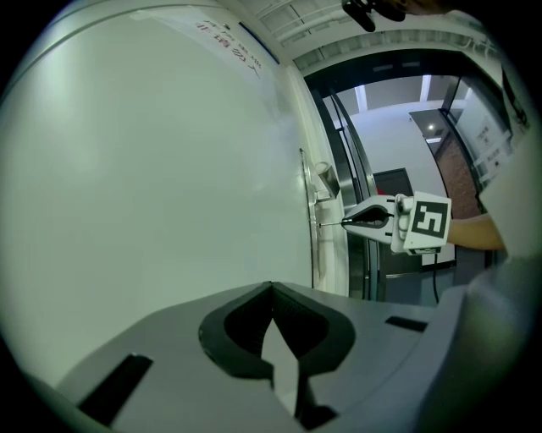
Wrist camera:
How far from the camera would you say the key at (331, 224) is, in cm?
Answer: 32.0
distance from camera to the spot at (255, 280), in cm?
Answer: 12.7
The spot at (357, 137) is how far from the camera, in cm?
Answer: 60.9
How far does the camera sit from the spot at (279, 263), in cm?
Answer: 16.5
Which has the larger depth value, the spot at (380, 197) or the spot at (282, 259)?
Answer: spot at (380, 197)
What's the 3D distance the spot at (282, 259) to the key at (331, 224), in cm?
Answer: 21.2
